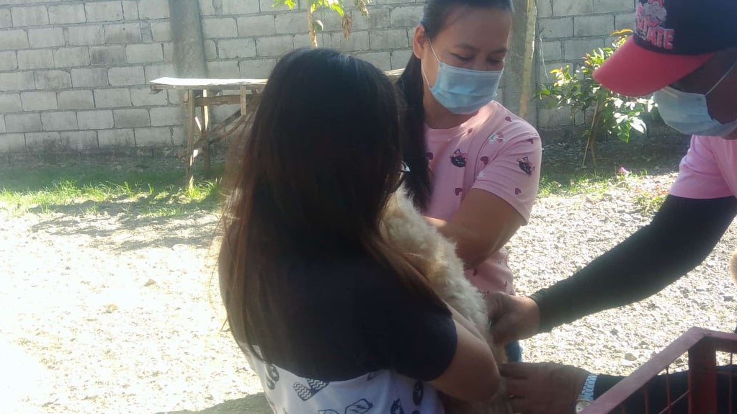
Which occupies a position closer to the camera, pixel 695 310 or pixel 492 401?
pixel 492 401

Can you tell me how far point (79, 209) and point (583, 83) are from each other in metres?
4.76

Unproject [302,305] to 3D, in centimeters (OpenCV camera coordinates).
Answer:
(-11, 16, 154)

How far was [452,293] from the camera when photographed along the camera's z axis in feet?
5.74

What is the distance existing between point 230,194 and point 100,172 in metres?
8.65

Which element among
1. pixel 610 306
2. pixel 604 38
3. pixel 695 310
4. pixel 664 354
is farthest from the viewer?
pixel 604 38

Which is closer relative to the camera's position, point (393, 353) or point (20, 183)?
point (393, 353)

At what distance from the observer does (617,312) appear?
5192mm

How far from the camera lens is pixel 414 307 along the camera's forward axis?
1516 mm

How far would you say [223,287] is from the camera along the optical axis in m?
1.70

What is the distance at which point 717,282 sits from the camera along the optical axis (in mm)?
5482

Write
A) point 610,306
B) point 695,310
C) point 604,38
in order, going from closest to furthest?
1. point 610,306
2. point 695,310
3. point 604,38

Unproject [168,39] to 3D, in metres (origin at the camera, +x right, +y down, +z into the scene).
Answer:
(-2.09, -1.76, 10.02)

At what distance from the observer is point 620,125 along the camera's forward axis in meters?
8.46

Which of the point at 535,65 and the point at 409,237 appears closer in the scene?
the point at 409,237

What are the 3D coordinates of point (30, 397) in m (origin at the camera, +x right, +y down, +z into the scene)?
(-1.61, 0.91, 4.61)

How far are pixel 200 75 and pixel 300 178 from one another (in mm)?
8733

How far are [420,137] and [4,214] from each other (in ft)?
22.6

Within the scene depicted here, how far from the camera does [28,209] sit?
8607 mm

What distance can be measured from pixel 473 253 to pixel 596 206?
17.8ft

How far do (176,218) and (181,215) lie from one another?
0.33ft

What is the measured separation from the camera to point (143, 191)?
9176 millimetres

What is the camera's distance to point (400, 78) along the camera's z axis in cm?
257
